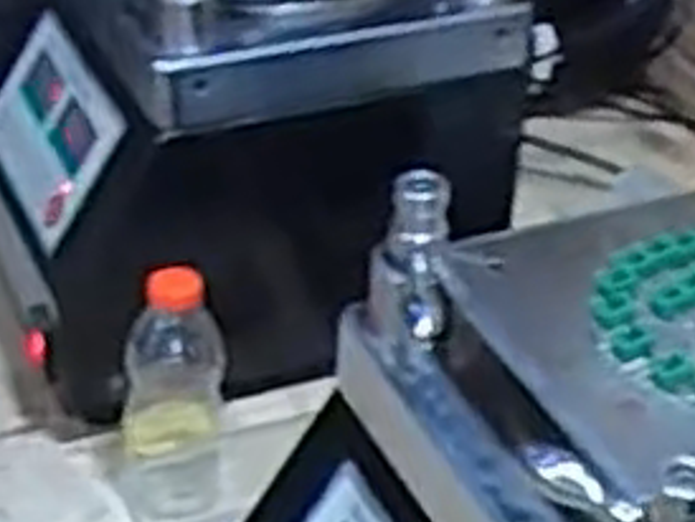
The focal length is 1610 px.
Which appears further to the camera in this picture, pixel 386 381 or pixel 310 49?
pixel 310 49

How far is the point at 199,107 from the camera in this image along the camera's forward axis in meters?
0.826

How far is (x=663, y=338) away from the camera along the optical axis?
56.8cm

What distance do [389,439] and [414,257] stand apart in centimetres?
7.3

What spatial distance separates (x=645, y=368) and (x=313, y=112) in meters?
0.360

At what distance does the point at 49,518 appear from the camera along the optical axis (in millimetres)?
879

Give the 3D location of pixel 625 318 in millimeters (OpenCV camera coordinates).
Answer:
(99, 20, 575)

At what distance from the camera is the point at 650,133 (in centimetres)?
125.4

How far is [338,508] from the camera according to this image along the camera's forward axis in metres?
0.644

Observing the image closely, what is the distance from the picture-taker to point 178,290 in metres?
0.823

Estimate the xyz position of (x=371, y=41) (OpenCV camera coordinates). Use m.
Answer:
(0.013, -0.118, 0.869)

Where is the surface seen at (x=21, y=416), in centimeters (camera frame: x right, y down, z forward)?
(-19.3, 9.2, 95.3)

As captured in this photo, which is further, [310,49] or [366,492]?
[310,49]

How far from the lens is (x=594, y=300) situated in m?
0.580

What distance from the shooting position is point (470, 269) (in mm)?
609

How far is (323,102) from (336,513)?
1.005 ft

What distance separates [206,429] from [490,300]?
13.57 inches

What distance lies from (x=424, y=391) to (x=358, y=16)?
0.316 metres

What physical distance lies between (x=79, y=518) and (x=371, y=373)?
0.311 metres

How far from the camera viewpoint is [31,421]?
37.46 inches
